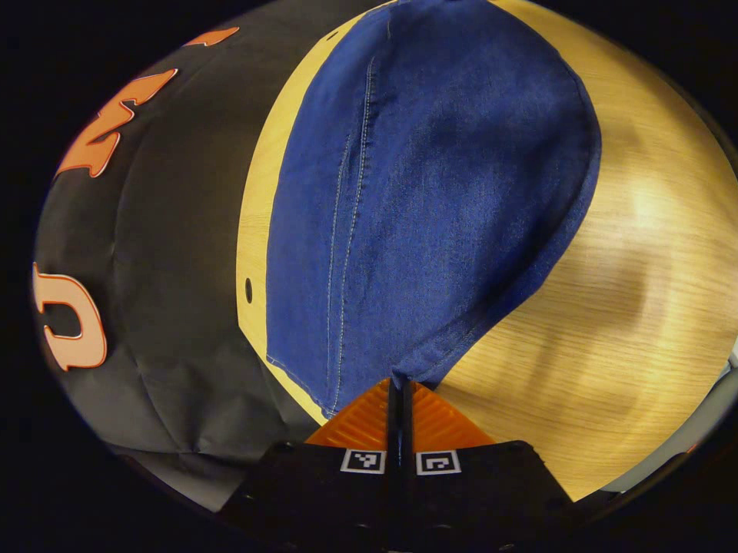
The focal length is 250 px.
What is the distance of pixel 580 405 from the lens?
6.3cm

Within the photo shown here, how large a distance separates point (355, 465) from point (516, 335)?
86 mm

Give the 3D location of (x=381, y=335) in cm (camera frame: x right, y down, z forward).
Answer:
(0.7, 3.7, 13.2)

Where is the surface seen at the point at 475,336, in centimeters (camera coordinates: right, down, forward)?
(4.8, 3.1, 10.1)

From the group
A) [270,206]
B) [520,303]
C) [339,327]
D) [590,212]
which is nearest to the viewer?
[590,212]

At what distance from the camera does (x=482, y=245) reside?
9.1 cm

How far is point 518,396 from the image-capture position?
3.39 inches

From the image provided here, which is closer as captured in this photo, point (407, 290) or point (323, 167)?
point (407, 290)

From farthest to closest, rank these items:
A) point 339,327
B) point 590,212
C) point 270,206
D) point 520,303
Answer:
point 270,206 > point 339,327 > point 520,303 > point 590,212

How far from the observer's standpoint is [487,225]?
88 millimetres

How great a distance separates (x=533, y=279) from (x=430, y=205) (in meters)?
0.059

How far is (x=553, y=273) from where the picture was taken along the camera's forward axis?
7.8cm

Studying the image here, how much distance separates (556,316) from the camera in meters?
0.077

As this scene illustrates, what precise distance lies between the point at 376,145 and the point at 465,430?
171 millimetres

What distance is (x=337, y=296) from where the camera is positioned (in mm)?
158

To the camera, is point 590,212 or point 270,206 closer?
point 590,212

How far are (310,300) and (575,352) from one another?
0.172m

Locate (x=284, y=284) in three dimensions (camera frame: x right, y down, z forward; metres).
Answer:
(-0.078, 0.008, 0.214)

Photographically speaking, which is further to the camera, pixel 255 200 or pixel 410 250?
pixel 255 200

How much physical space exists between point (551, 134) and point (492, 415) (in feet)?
0.496

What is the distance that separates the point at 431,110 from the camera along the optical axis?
0.097m

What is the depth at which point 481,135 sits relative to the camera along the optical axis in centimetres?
8.4

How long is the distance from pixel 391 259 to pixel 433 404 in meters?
0.083
